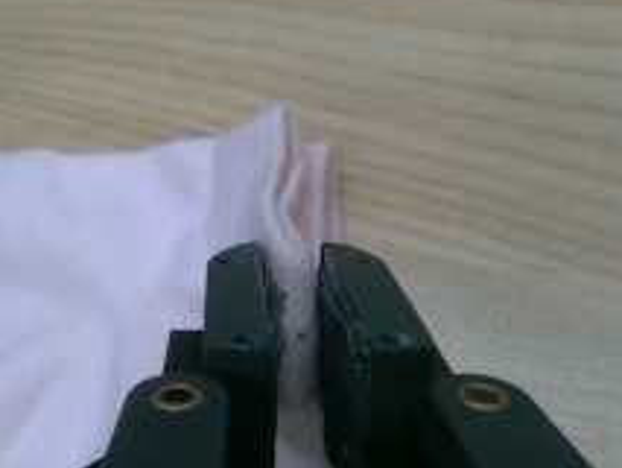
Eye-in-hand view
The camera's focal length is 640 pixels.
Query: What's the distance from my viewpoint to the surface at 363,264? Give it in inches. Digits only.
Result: 4
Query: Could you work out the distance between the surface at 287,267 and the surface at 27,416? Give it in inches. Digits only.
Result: 2
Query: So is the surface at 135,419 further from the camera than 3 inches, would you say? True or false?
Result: False
